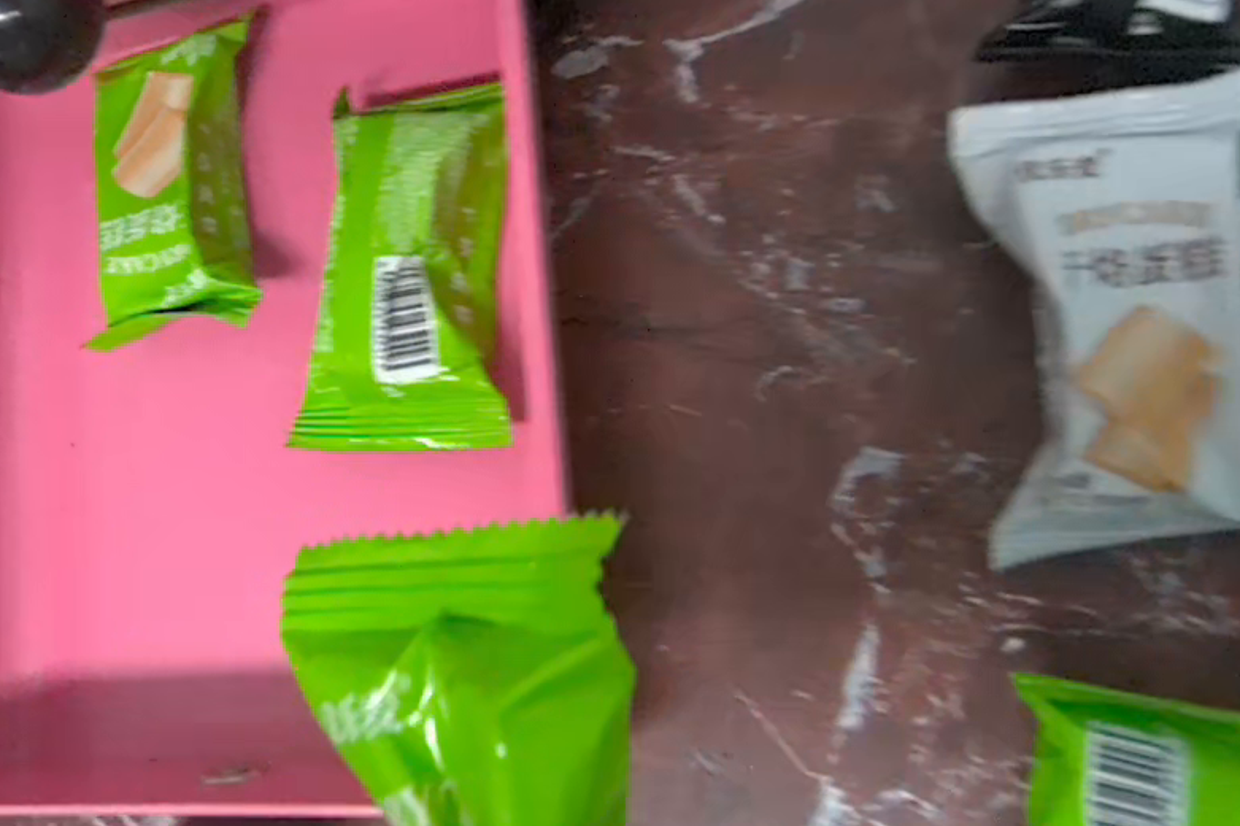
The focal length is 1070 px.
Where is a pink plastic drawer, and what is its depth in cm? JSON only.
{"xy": [110, 494], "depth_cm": 28.5}
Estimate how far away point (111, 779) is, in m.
0.247
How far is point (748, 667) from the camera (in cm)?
23.3
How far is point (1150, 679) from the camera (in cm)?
20.8
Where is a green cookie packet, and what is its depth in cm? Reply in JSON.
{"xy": [173, 216], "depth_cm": 26.4}
